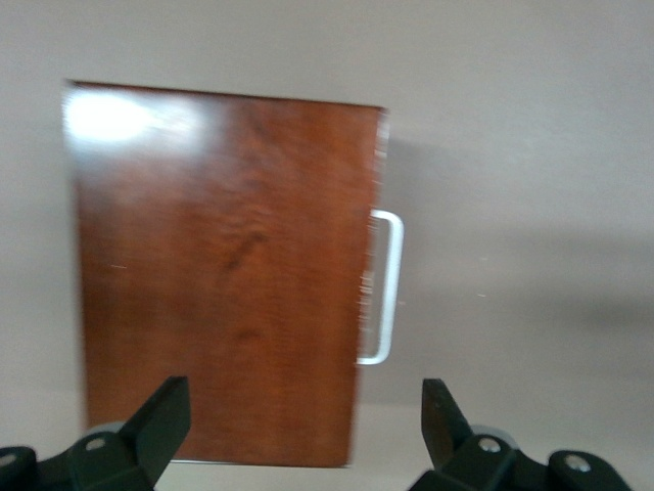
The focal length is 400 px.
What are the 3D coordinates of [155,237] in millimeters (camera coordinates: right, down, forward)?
(-149, -10, 338)

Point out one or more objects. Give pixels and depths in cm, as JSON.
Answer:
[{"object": "box", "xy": [220, 266], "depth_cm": 34.5}]

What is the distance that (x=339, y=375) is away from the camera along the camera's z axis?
0.369 meters

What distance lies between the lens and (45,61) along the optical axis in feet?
1.645

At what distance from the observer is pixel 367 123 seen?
0.325 m

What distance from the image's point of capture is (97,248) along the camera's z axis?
1.111ft

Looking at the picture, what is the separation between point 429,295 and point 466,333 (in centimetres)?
8.6

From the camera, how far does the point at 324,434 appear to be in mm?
379

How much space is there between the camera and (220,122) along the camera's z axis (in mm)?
322

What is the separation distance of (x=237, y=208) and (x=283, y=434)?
21.8 centimetres

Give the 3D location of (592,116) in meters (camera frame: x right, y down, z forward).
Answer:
(0.362, -0.185, 0.542)

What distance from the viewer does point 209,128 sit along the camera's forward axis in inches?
12.69

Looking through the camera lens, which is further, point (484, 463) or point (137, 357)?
point (137, 357)

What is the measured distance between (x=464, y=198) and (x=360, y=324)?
0.290m

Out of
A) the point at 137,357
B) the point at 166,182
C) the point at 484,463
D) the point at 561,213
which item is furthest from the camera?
the point at 561,213

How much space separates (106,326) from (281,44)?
393 millimetres

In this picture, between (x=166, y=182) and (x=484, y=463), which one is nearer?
(x=484, y=463)

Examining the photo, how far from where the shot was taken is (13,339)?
1.865 ft
